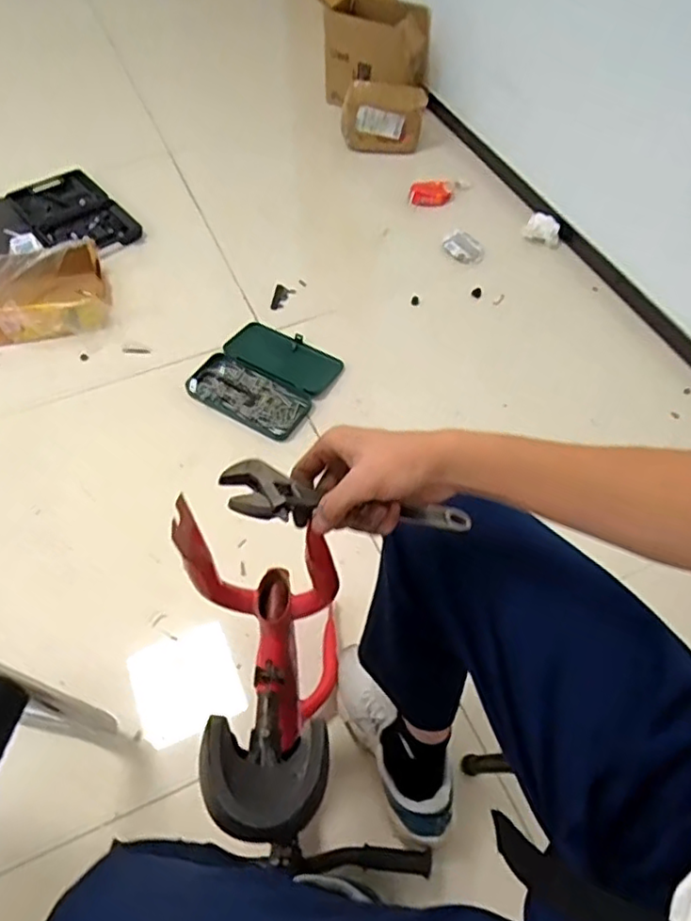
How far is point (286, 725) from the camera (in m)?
0.460
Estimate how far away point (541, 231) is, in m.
1.513
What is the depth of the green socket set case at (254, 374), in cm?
130.0
